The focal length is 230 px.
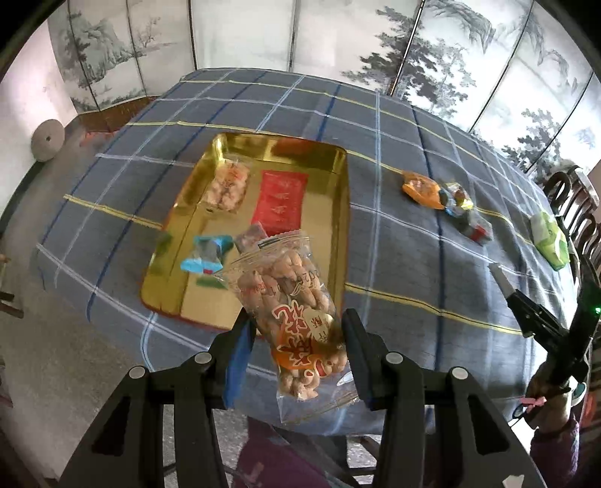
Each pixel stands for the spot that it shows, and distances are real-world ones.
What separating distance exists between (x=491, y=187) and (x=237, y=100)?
1.914 ft

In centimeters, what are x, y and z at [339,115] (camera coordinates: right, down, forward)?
(7.9, -27.9, 39.5)

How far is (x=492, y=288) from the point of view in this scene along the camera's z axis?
0.839 feet

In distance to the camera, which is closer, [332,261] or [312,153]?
[332,261]

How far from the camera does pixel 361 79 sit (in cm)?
79.4

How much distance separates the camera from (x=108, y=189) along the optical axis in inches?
10.56

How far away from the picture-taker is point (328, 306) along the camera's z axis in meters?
0.115

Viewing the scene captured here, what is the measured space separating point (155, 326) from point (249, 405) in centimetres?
12.1

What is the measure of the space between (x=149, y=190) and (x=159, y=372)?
294 mm

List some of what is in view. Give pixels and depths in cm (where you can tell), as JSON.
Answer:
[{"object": "gold tray", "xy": [338, 180]}, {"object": "pink snack bag", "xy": [227, 185], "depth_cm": 25.7}, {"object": "red packet", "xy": [280, 200], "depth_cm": 25.9}, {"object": "blue-wrapped candy", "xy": [204, 253], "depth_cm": 20.9}, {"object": "painted folding screen", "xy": [300, 33]}]

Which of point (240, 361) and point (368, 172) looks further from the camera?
point (368, 172)

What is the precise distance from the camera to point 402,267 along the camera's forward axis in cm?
25.4

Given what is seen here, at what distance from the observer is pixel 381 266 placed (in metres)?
0.252

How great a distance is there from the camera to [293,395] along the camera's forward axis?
0.103 m

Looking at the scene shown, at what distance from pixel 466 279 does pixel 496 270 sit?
0.052 metres

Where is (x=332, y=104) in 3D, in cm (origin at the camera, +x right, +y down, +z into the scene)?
(7.2, -32.3, 41.7)

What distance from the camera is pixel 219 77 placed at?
0.462 metres

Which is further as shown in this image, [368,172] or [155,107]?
[155,107]
